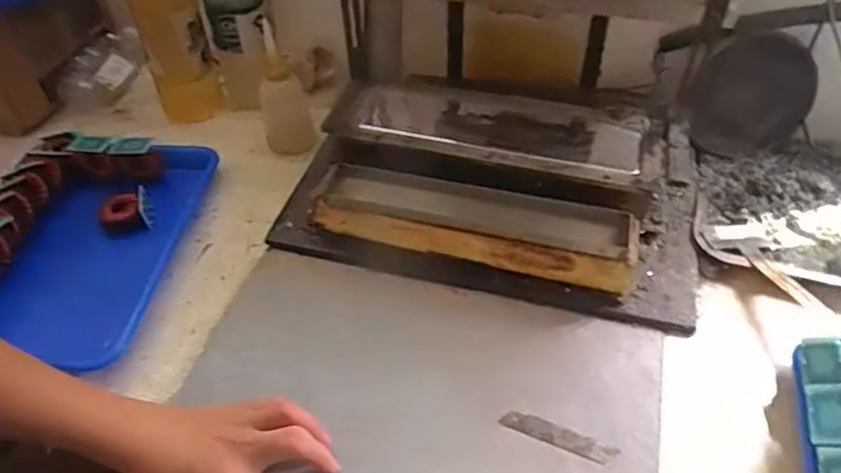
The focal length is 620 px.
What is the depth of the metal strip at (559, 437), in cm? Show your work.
Opposite edges: (503, 415), (614, 458)
Real size ≈ 10.0 cm
Apparent size = √((614 − 503)² + (458 − 415)²) = 119 px
Depth = focal length × real size / apparent size = 620 × 10.0 / 119 = 52.1 cm
